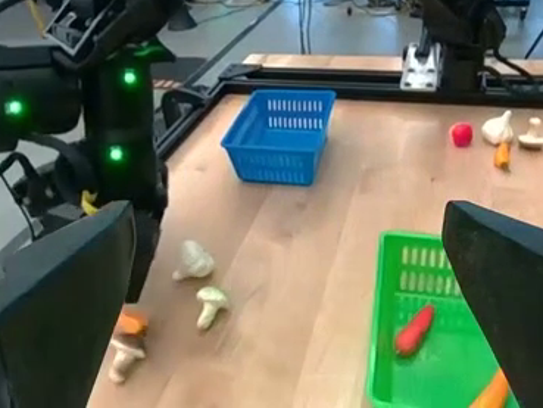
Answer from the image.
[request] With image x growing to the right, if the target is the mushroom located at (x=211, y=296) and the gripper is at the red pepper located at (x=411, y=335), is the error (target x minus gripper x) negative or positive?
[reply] negative
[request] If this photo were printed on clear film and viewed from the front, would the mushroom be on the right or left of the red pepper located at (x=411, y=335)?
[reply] left
